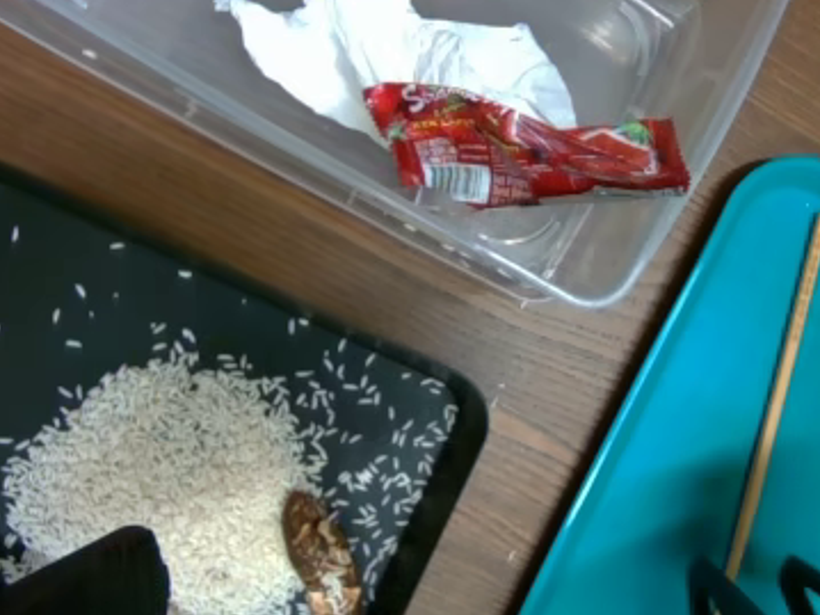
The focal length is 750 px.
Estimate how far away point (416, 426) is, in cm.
37.1
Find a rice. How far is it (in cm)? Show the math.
Position in the image: (172, 456)
Edge pixels: (27, 451), (279, 532)
Size in the image = √((279 - 27)² + (532 - 451)²) = 265 px
Physical size ≈ 11.9 cm
Depth = focal length × physical size / size in the image = 750 × 11.9 / 265 = 33.7 cm
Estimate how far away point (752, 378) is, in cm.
40.5
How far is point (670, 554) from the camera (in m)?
0.40
